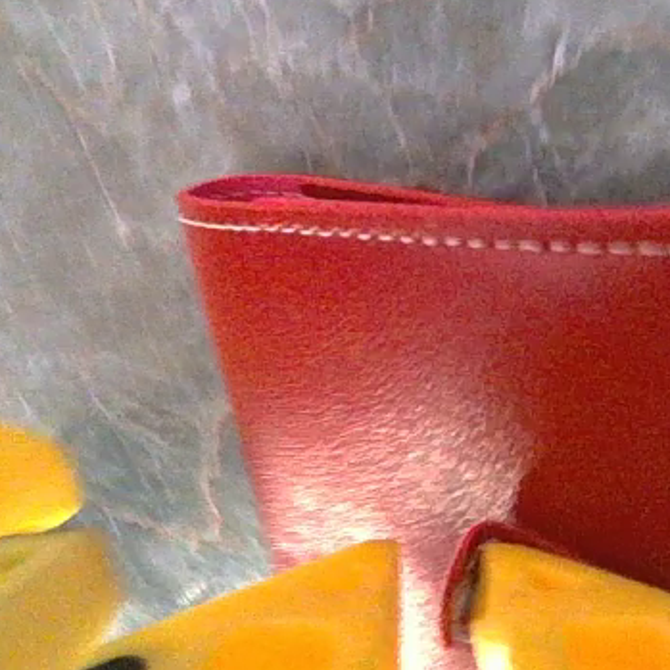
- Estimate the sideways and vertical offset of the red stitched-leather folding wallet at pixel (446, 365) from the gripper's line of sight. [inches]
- 0.0 inches left; 1.0 inches up
